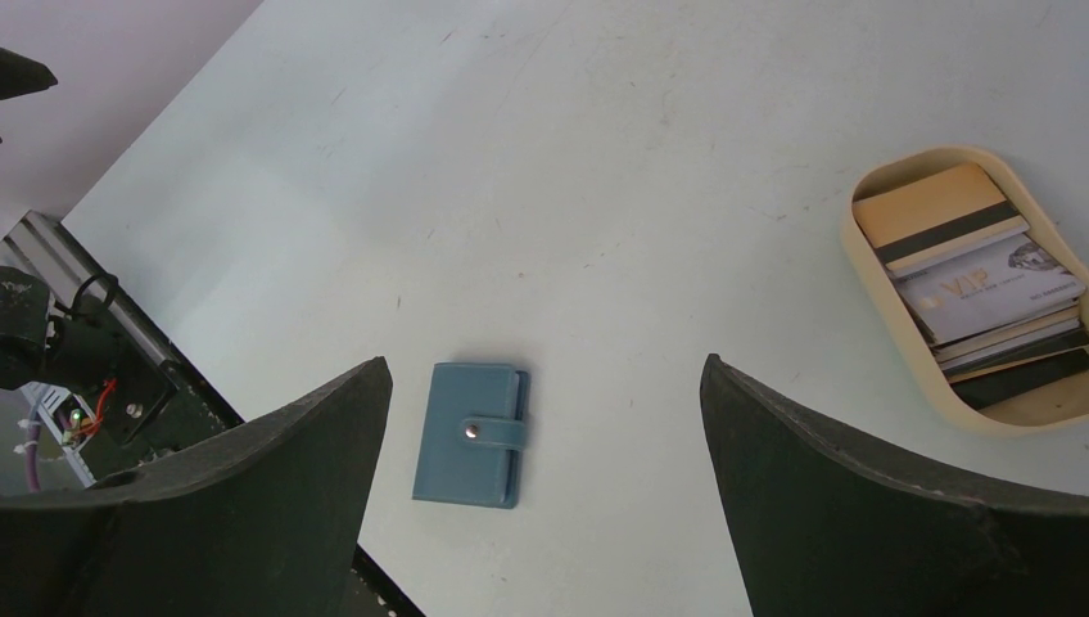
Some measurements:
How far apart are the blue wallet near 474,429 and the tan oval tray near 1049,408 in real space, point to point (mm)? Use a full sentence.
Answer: The tan oval tray near 1049,408 lies at a distance from the blue wallet near 474,429 of about 366 mm.
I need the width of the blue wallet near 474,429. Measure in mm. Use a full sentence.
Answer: The estimated width of the blue wallet near 474,429 is 78 mm.
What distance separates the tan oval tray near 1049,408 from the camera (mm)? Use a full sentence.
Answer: From the lens, the tan oval tray near 1049,408 is about 330 mm away.
